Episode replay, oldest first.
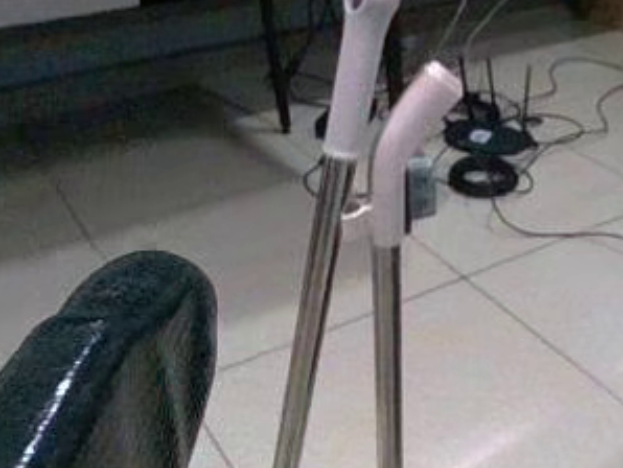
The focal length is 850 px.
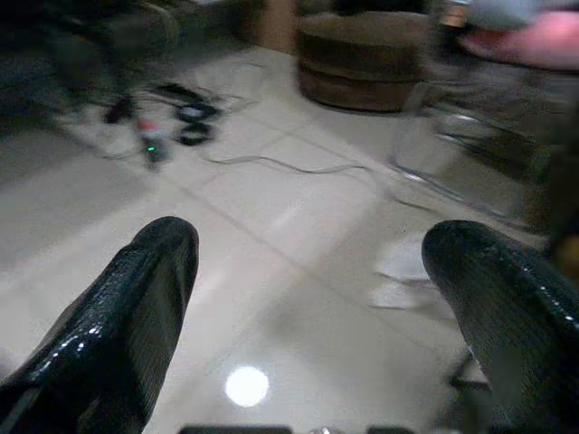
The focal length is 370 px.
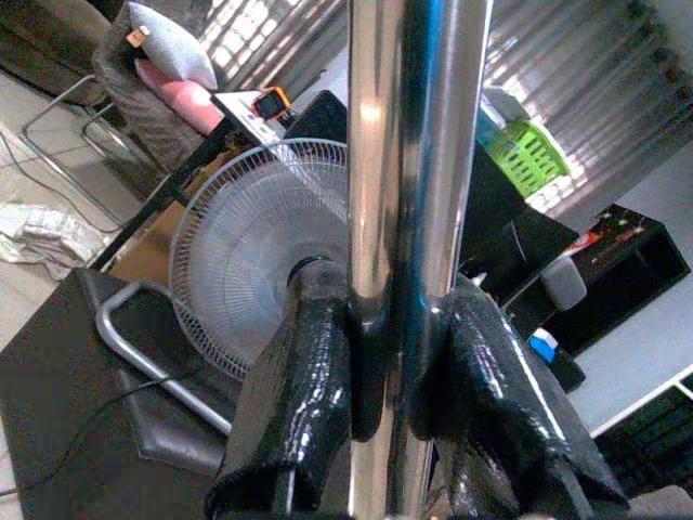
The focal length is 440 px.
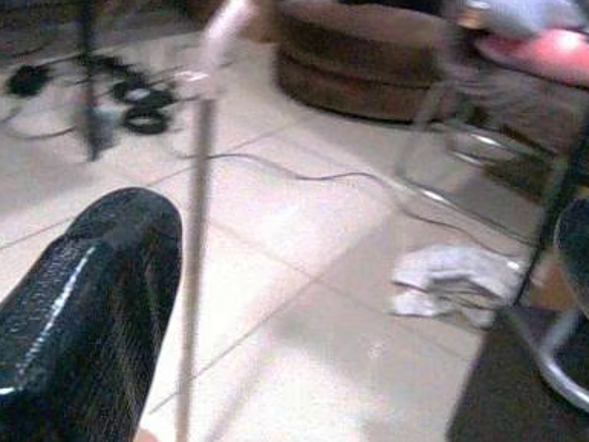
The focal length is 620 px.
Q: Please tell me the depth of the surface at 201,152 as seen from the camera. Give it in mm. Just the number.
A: 689
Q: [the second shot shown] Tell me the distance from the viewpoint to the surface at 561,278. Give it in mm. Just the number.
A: 66
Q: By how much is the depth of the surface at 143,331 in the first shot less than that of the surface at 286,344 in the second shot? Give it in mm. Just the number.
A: 766
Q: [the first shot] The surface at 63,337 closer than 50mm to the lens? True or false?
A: false
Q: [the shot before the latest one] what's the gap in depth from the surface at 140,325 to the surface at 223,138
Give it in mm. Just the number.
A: 165
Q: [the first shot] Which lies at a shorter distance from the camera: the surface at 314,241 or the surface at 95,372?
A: surface at 95,372
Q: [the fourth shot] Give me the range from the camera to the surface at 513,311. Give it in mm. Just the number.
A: 925
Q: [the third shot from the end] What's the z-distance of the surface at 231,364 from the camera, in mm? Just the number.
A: 813
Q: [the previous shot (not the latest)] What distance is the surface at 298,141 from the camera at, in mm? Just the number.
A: 732
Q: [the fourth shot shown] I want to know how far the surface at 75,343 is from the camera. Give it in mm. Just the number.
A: 65
